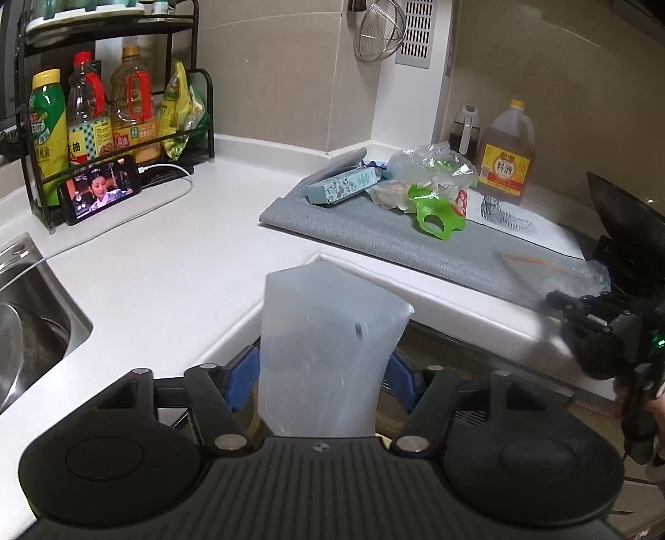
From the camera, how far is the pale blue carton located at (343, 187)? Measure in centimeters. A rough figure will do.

47

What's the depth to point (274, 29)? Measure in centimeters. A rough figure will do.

45

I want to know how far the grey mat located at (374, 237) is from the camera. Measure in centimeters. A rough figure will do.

38

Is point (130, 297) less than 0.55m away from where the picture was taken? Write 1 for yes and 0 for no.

1

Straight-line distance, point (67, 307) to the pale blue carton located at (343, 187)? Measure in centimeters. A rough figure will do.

42

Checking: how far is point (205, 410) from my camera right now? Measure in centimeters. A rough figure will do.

7

